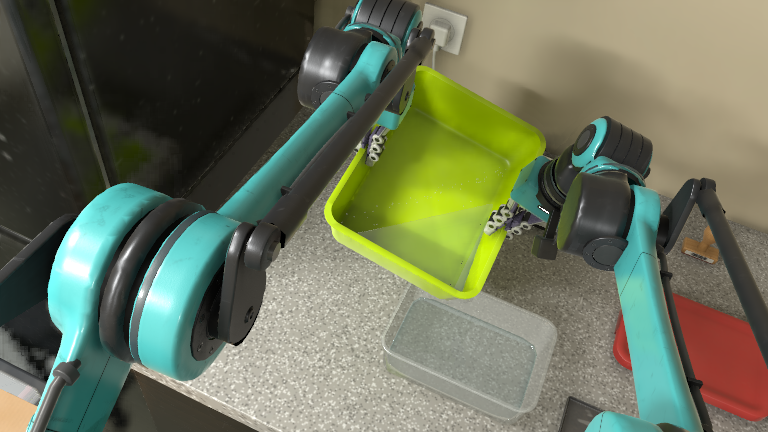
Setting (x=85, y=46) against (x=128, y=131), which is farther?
(x=128, y=131)

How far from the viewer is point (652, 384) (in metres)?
0.467

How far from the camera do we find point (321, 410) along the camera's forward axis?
93.1 cm

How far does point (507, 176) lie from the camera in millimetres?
1052

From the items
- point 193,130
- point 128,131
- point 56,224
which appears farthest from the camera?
point 193,130

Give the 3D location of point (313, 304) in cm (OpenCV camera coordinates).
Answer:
(-11.1, 13.9, 104.0)

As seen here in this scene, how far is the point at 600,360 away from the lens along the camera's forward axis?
40.68 inches

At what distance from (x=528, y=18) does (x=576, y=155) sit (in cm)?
52.3

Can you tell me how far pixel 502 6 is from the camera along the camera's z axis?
1.157 metres

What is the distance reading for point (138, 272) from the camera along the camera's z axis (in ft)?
1.168

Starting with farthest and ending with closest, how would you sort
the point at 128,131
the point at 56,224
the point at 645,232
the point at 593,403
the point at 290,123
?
the point at 290,123 > the point at 593,403 > the point at 128,131 > the point at 645,232 > the point at 56,224

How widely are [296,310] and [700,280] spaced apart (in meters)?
0.705

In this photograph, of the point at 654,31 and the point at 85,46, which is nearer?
the point at 85,46

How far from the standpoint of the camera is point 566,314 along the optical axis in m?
1.082

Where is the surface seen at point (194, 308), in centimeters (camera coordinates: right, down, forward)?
(-10.1, 5.0, 35.4)

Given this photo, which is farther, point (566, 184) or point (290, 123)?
point (290, 123)

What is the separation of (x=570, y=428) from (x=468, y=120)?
1.588 ft

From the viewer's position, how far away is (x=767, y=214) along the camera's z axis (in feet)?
4.022

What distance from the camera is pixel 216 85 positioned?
42.07 inches

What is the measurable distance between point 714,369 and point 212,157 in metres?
0.887

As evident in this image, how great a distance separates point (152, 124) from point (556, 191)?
1.859 feet

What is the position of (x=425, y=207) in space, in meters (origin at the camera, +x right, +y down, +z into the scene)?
(0.063, -0.013, 1.003)

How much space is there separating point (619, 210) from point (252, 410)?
57.6 cm
